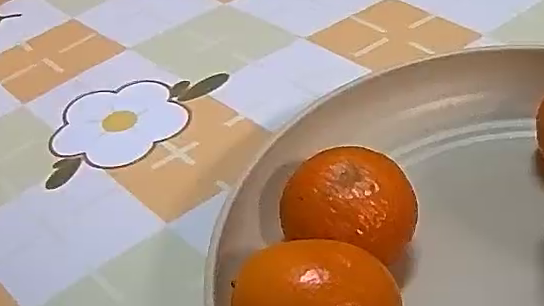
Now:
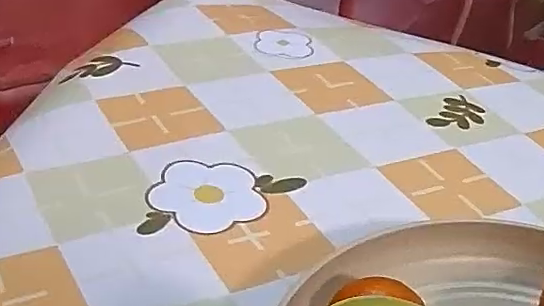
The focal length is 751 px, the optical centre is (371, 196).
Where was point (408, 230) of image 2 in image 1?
[358, 87]
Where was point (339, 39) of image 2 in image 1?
out of view
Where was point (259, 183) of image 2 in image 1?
[175, 92]
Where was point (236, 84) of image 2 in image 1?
out of view
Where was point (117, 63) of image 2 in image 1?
out of view
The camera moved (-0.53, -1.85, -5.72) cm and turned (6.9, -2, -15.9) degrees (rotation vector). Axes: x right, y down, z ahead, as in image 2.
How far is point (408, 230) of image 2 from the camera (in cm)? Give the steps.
Match in image 1: (358, 87)
Lens distortion: small
With the camera's turn undone = (358, 87) rotated by (-6.9, 2, 15.9) degrees = (402, 181)
Shift in y = 181 - 230 = -49 px
Pixels from centre = 181 - 196 = -15 px
Depth = (focal length × move down - pixels from centre × move ahead) / shift = (751 × (-1.85) - (-15) × (-5.72)) / (-49) = (-1389.35 - 85.8) / (-49) = -1475.15 / (-49) = 30.1 cm
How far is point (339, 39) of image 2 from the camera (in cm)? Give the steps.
Match in image 1: out of view, so can't triangulate
Depth by eye ≈ 50.1 cm
